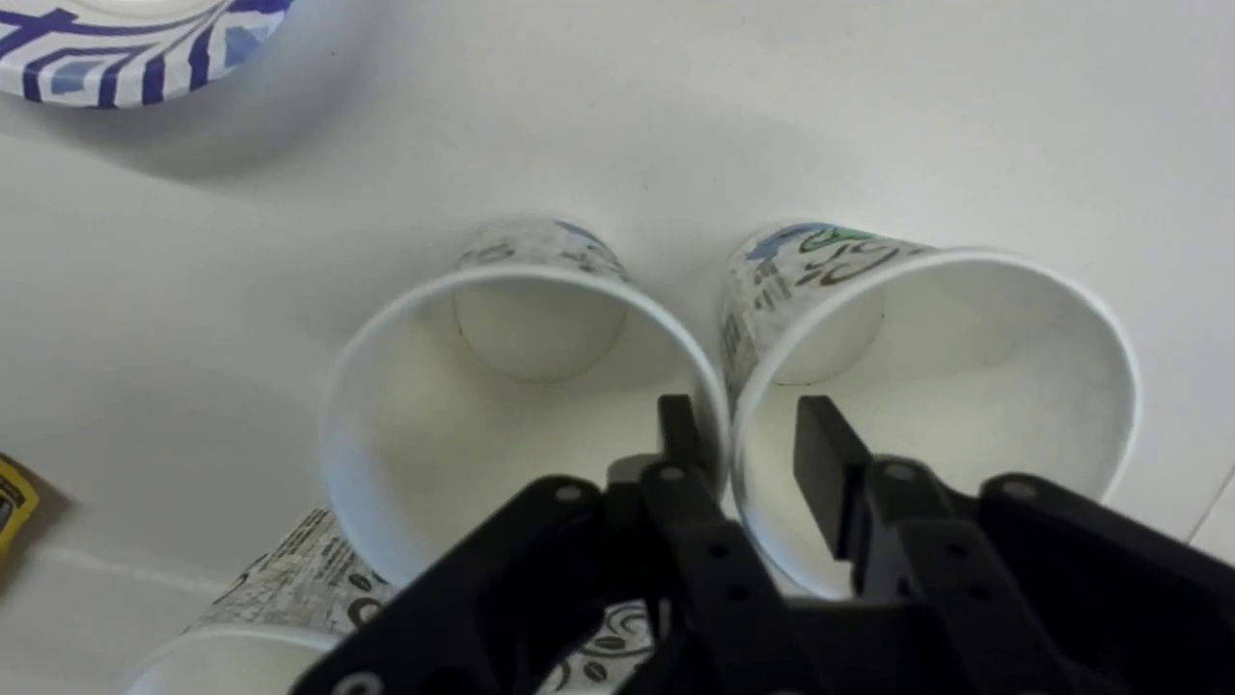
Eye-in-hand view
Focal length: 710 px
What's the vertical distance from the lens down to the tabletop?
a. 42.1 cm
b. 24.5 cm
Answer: b.
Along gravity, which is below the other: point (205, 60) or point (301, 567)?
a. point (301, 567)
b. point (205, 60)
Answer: b.
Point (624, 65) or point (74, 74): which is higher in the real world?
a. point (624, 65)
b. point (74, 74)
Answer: b.
